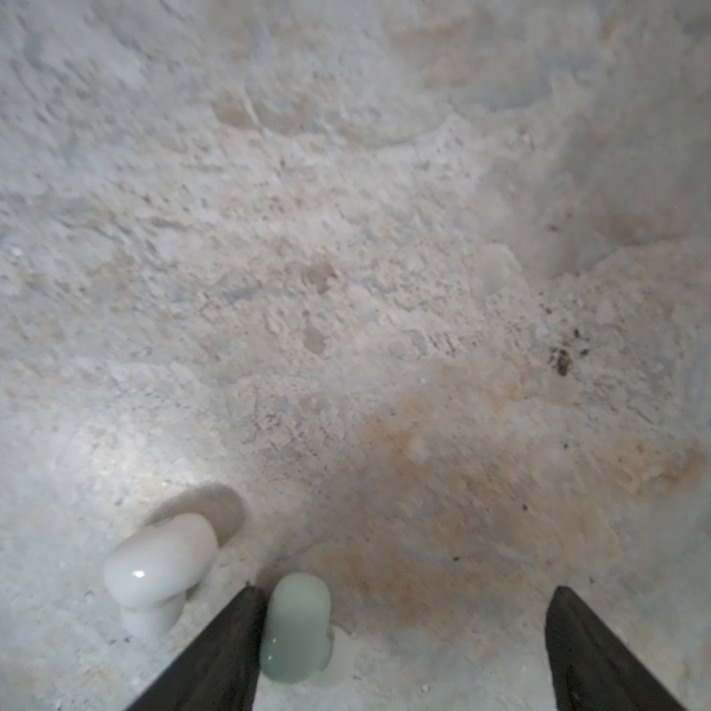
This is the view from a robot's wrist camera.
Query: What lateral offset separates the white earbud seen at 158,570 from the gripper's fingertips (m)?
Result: It's 0.050 meters to the left.
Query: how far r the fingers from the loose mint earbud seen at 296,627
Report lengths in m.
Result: 0.025 meters.
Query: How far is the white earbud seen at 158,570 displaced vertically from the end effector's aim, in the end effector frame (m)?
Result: Just 0.019 meters up.
